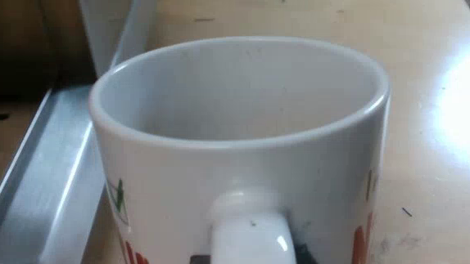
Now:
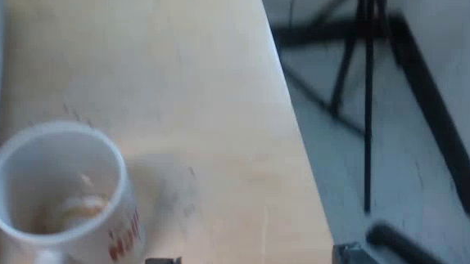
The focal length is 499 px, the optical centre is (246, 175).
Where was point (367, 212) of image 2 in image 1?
out of view
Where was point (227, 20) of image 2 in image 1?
[434, 37]
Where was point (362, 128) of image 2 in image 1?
out of view
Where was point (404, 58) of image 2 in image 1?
out of view
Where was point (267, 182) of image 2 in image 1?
out of view
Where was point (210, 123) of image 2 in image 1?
[427, 151]
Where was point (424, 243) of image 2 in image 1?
out of view
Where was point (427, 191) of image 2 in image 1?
out of view
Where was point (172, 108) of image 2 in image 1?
hidden
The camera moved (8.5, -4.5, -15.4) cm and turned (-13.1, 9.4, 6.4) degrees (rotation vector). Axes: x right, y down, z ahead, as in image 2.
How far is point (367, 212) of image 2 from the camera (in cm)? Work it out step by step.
Match in image 1: out of view, so can't triangulate
Depth by eye ≈ 124.3 cm
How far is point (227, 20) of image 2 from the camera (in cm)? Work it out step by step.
Match in image 1: (434, 37)
Lens distortion: small
With the camera's turn undone = (434, 37) rotated by (13.1, -9.4, -6.4) degrees = (335, -104)
Parallax in y = -104 - 20 = -124 px
Pixels from centre = -104 - 175 = -279 px
Depth = (focal length × move down - pixels from centre × move ahead) / parallax = (499 × (-4.5) - (-279) × (-15.4)) / (-124) = (-2245.5 - 4296.6) / (-124) = -6542.1 / (-124) = 52.8 cm
